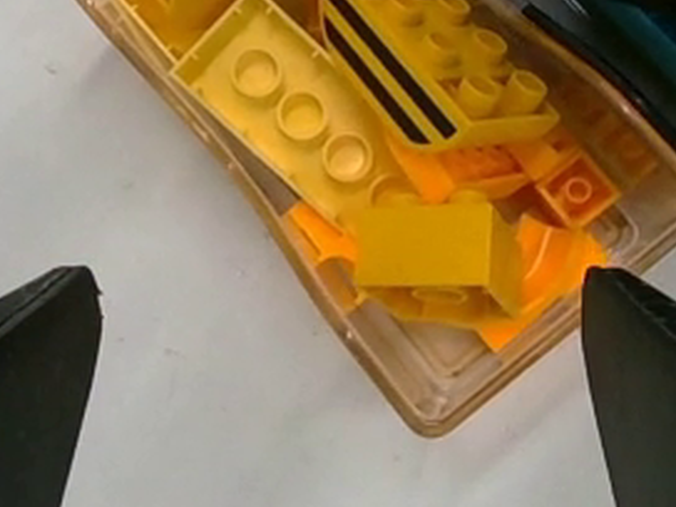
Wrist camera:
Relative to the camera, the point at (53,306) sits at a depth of 13.4 cm.
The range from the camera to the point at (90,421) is 28.4 cm.
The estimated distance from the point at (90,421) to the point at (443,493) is 10.2 cm.
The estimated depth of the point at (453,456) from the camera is 26.8 cm.
